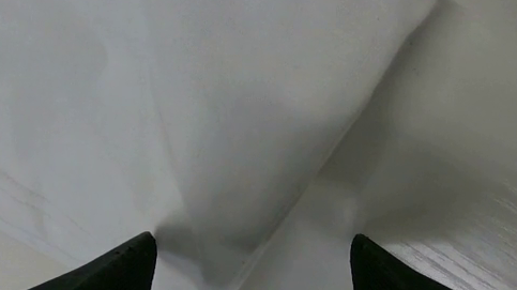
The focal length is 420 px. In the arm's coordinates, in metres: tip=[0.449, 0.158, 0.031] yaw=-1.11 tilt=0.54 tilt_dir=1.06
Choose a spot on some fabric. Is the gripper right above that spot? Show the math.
Fabric: at (122, 85)
Going straight down, the gripper lands at: (263, 226)
Error right in the picture ~ -0.053 m
Error up in the picture ~ 0.050 m
Picture right, in the arm's axes = (cos(yaw), sin(yaw)) = (cos(-1.11), sin(-1.11)) = (0.445, -0.896)
Picture up, in the arm's axes = (-sin(yaw), cos(yaw)) = (0.896, 0.445)
Move = error right * picture right + error up * picture up = -0.053 * (0.445, -0.896) + 0.050 * (0.896, 0.445) = (0.021, 0.070) m
Goal = tip + move = (0.449, 0.158) + (0.021, 0.070) = (0.470, 0.228) m
Distance to move = sqrt(0.021**2 + 0.070**2) = 0.073 m
Lined up (within 0.02 m)? 0.073 >= 0.02, so no
